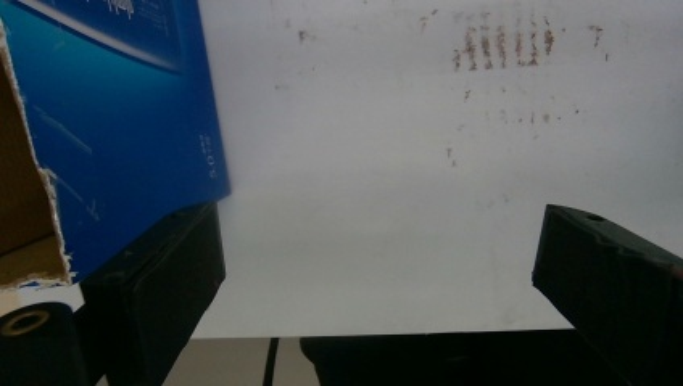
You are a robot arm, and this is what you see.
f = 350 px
the surface at x=345, y=34 range from camera: 10.2 inches
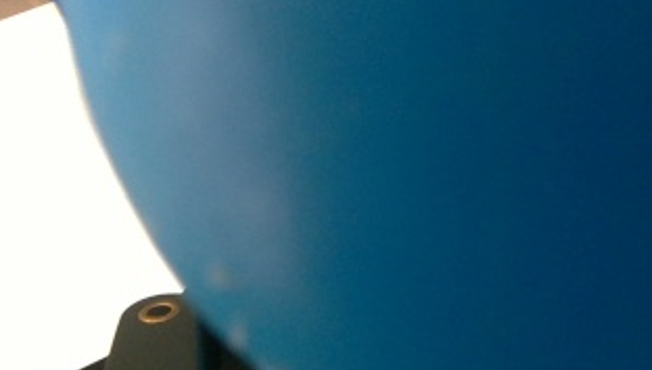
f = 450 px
the surface at x=34, y=195 range from camera: 14.0 inches
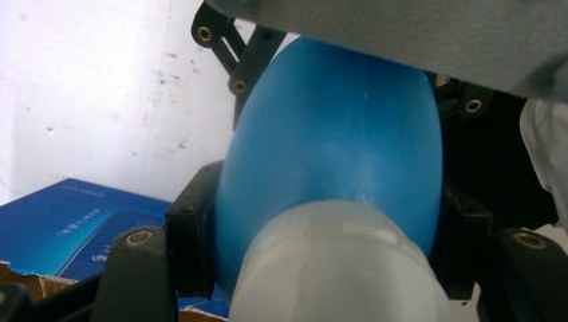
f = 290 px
the surface at x=332, y=183 range from camera: 2.6 inches
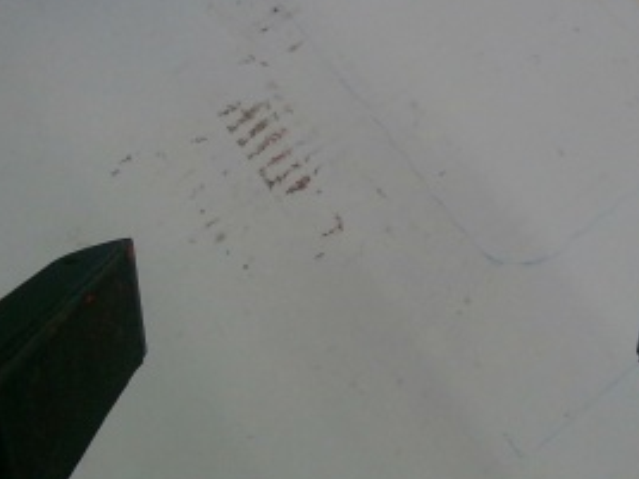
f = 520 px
the surface at x=437, y=422 range from camera: 10.6 inches
